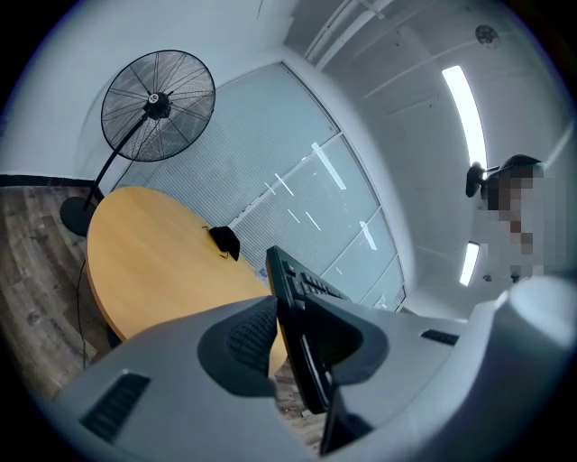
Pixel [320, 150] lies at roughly 90.9 centimetres from the camera.
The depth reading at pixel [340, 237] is 102.5 centimetres.
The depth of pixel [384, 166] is 100.2 centimetres.
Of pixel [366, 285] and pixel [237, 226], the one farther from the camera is pixel [366, 285].
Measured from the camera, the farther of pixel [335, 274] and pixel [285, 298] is pixel [335, 274].
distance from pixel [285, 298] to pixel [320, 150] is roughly 106.0 centimetres
